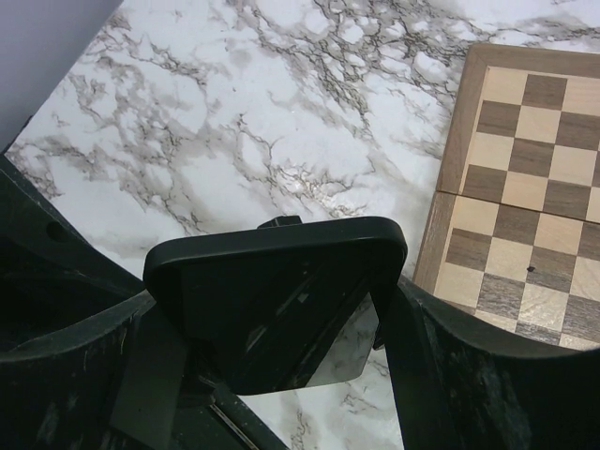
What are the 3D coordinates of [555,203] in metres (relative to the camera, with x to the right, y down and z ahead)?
(0.202, -0.018, 0.290)

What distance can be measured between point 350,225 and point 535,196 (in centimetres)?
26.6

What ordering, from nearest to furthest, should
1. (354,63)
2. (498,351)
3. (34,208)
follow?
1. (498,351)
2. (34,208)
3. (354,63)

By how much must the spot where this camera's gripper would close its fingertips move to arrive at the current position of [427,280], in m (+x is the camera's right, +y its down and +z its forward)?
(0.109, 0.025, 0.153)

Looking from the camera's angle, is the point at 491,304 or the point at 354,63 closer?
the point at 491,304

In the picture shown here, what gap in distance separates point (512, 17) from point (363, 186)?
0.218m

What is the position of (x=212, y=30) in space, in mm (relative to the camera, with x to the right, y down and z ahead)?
(-106, -232, 431)

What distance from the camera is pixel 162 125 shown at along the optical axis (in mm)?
423

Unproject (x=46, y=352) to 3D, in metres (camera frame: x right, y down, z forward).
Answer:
(-0.050, 0.024, 0.071)

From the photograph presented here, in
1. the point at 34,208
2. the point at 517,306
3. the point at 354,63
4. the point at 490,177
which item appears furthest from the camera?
the point at 354,63

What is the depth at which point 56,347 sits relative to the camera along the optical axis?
74 millimetres

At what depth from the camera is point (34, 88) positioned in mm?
491

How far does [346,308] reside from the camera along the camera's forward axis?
4.75 inches

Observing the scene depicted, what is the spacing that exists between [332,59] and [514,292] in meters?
0.283

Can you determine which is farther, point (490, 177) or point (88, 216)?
point (88, 216)

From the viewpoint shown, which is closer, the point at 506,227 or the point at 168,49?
the point at 506,227

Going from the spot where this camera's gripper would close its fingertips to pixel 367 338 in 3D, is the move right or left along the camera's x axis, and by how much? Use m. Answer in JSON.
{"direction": "right", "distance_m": 0.031}

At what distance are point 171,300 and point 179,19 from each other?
1.487 ft

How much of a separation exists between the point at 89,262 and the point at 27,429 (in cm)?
8.9

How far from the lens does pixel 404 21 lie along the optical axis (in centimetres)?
37.6

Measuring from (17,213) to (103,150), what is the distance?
0.355 m

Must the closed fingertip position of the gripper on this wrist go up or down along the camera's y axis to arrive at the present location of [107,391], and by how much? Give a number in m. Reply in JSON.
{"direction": "down", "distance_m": 0.017}

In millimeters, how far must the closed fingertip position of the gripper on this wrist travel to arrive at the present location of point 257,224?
229

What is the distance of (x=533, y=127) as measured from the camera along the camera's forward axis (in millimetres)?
304

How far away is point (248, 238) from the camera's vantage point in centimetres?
9.0

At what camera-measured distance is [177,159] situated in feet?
1.344

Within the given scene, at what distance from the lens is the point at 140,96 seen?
0.438m
